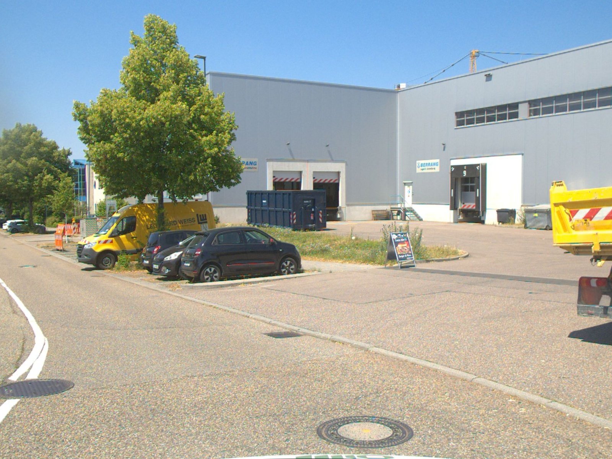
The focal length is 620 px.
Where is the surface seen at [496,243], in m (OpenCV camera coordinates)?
(8.74, 0.60, 28.24)

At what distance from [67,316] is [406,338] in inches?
262

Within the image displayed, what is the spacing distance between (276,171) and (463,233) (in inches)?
818

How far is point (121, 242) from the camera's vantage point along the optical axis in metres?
25.7

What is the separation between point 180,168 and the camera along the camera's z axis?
23.6 meters

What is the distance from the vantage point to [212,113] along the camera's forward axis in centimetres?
2364

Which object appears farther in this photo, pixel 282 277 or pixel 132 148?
pixel 132 148

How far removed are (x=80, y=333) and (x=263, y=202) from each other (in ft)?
105

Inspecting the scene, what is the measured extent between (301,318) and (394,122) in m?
47.6

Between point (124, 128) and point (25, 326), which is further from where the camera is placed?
point (124, 128)

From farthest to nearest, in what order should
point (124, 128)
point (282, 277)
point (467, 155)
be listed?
point (467, 155) > point (124, 128) > point (282, 277)

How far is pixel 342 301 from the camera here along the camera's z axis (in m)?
12.8

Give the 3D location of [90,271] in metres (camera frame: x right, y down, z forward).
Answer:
(-8.90, 1.63, 25.54)

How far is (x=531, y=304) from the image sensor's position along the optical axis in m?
10.9

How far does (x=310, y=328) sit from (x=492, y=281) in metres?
6.02

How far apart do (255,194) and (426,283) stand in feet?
96.3

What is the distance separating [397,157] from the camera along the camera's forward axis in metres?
57.0

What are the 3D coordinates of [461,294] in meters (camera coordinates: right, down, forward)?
(3.20, 1.27, 12.65)

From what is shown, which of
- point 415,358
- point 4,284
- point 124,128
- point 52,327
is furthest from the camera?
point 124,128

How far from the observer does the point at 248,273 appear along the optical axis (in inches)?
720

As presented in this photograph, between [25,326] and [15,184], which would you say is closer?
[25,326]

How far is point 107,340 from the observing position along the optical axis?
29.8ft

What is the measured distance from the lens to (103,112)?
22.3 metres
